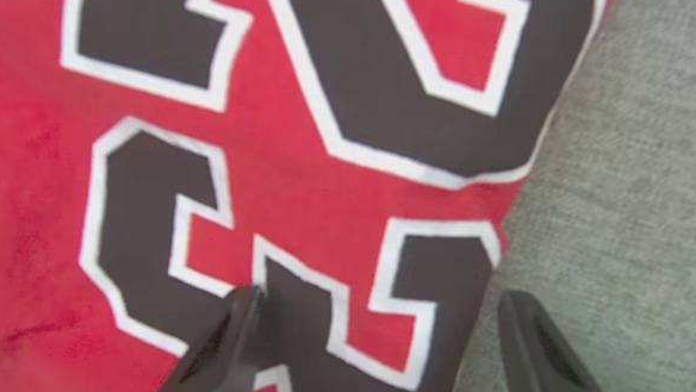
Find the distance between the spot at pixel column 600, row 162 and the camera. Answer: 10.8 cm
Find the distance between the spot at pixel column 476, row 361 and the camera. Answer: 11.8 cm
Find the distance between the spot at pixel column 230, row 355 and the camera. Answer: 8.6 cm
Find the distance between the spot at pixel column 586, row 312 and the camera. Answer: 10.9 cm
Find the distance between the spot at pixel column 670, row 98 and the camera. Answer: 10.4 cm
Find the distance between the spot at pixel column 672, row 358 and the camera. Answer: 10.4 cm
